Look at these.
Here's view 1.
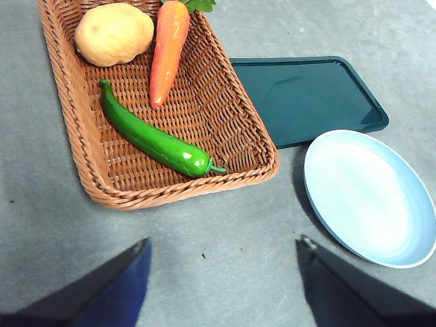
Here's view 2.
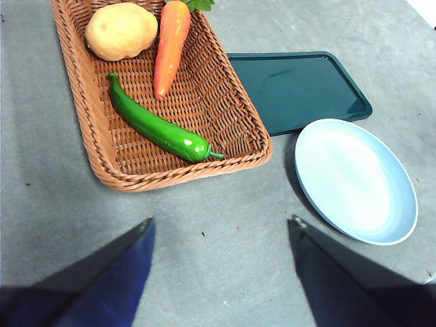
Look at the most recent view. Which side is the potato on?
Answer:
Left.
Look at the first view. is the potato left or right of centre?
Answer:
Left.
